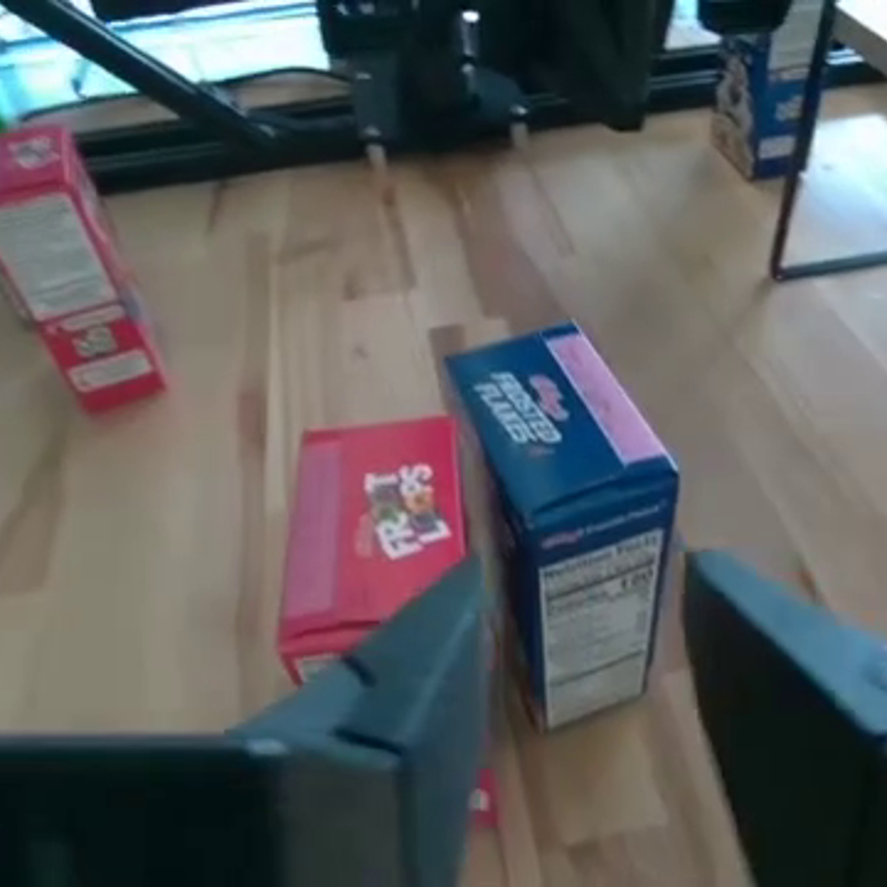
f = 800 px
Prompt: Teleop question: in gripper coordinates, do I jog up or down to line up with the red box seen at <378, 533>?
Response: Down.

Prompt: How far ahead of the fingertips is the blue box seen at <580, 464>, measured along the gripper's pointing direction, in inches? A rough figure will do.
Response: Approx. 4 in.

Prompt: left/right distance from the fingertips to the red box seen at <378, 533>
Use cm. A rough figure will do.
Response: Left 4 cm.

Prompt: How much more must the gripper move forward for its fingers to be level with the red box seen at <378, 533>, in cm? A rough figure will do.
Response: Approx. 8 cm.

